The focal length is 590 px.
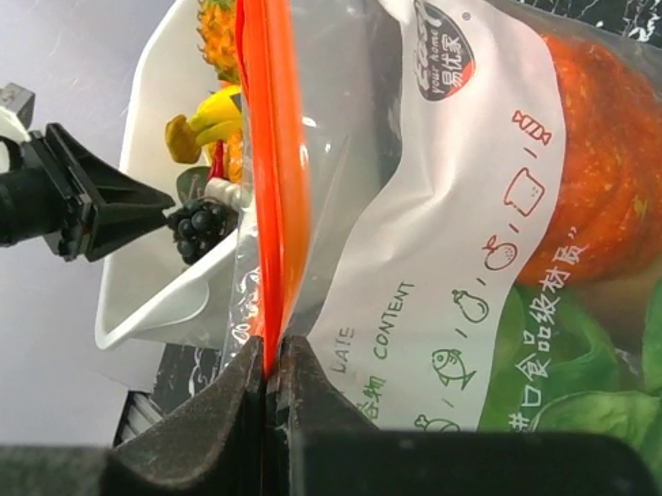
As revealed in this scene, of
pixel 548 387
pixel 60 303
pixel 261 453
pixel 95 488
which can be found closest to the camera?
pixel 95 488

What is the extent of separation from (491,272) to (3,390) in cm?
75.8

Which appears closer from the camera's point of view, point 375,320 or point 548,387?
point 375,320

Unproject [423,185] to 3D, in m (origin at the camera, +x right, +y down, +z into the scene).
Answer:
(0.022, -0.015, 0.145)

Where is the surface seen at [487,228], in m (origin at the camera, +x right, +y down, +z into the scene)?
(0.039, -0.005, 0.149)

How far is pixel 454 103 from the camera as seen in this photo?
148mm

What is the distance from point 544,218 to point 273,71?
3.02 inches

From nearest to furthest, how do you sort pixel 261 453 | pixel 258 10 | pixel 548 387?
pixel 261 453 → pixel 258 10 → pixel 548 387

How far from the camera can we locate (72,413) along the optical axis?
78.0cm

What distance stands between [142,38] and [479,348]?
75.8 cm

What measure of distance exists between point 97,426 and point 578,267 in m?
0.791

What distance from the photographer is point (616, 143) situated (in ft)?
0.526

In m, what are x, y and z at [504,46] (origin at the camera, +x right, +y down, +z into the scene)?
(0.044, -0.051, 0.154)

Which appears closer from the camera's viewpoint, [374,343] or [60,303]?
[374,343]

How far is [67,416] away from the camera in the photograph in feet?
2.545

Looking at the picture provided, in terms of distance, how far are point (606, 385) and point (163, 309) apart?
378mm

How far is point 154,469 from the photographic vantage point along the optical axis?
69mm

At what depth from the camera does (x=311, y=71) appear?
5.65 inches

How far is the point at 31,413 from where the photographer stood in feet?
2.458

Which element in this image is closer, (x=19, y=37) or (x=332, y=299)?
(x=332, y=299)

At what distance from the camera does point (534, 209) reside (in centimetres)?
15.1

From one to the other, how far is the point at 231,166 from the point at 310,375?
52.6 cm

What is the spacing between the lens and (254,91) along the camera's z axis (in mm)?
139
